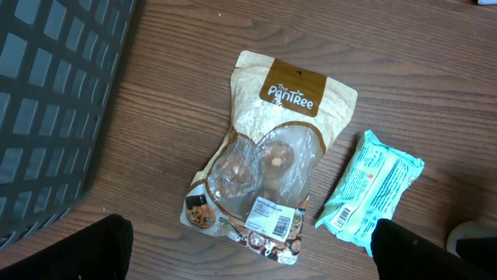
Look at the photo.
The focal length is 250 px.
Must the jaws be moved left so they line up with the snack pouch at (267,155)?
no

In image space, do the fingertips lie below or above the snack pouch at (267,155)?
below

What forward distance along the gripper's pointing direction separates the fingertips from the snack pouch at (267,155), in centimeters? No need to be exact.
18

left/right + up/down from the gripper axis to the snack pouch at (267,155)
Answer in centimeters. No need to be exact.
2 right / 7 down

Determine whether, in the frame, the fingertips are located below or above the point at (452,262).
above

